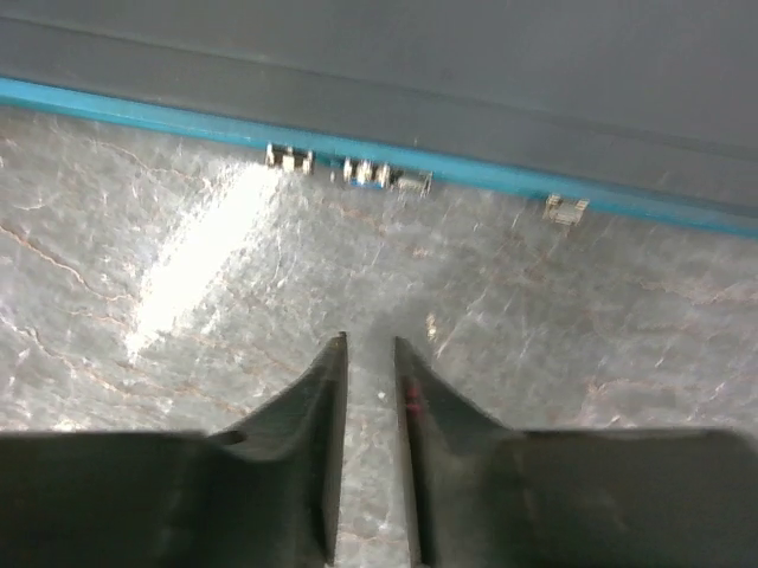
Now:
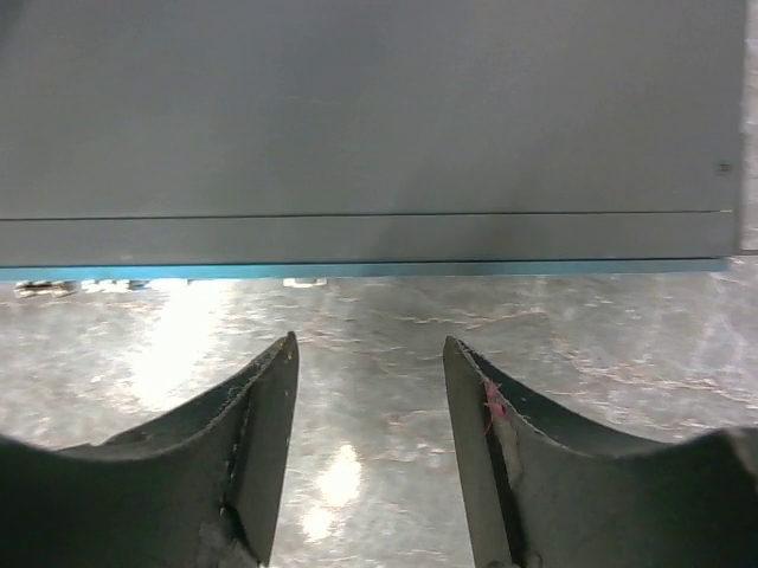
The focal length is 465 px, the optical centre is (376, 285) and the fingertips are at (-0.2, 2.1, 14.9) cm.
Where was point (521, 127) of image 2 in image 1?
out of view
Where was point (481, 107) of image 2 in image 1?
out of view
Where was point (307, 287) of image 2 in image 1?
[540, 222]
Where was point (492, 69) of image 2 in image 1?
out of view
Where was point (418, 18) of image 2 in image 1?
out of view
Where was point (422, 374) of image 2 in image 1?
[634, 342]
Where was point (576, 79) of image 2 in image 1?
out of view
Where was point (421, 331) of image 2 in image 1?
[645, 297]
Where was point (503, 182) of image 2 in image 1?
out of view
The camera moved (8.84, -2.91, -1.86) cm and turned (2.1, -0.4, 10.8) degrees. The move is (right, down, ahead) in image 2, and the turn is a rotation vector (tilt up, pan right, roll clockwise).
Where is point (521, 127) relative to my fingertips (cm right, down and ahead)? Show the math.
Same point in image 1: out of view, so can't triangulate
Estimated depth ≈ 15.2 cm
Right of the camera = (x − centre x) × depth ÷ focal length = (521 − 376) × 15.2 ÷ 465 = 4.7 cm
Down from the camera = (y − centre y) × depth ÷ focal length = (127 − 285) × 15.2 ÷ 465 = -5.2 cm
Offset = (right, down, depth) − fingertips = (4.7, -5.2, 15.2) − (-0.2, 2.1, 14.9) = (4.9, -7.3, 0.3) cm
Would the fingertips close on that exact spot? no
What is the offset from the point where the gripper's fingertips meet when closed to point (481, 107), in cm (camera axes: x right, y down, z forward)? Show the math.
Same point in image 1: out of view, so can't triangulate
Estimated depth ≈ 15.1 cm
Right of the camera = (x − centre x) × depth ÷ focal length = (481 − 376) × 15.1 ÷ 465 = 3.4 cm
Down from the camera = (y − centre y) × depth ÷ focal length = (107 − 285) × 15.1 ÷ 465 = -5.8 cm
Offset = (right, down, depth) − fingertips = (3.4, -5.8, 15.1) − (-0.2, 2.1, 14.9) = (3.6, -7.9, 0.2) cm
Would the fingertips close on that exact spot? no
